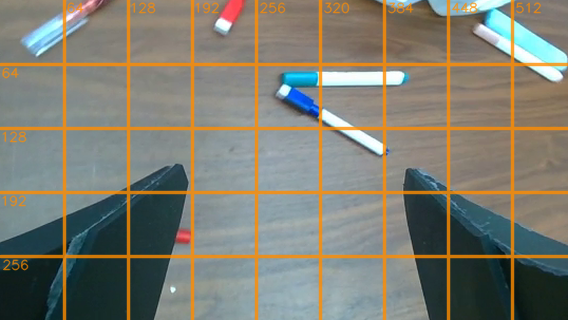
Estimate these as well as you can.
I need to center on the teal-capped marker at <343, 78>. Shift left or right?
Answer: I'd say right.
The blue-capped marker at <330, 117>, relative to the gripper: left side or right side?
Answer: Pretty sure it's right.
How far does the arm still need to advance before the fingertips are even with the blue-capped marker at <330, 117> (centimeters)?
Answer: The blue-capped marker at <330, 117>: 14.8 cm.
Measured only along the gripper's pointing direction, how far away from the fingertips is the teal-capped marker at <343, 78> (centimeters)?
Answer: Close to 18.3 cm.
